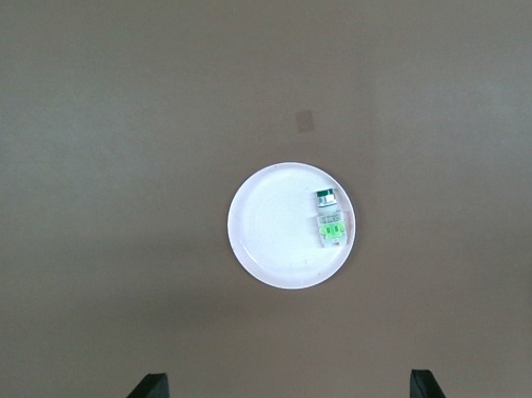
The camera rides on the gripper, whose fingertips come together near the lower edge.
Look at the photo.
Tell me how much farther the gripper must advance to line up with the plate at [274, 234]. That'd be 0.444m.
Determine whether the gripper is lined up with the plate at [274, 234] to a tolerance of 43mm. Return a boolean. False
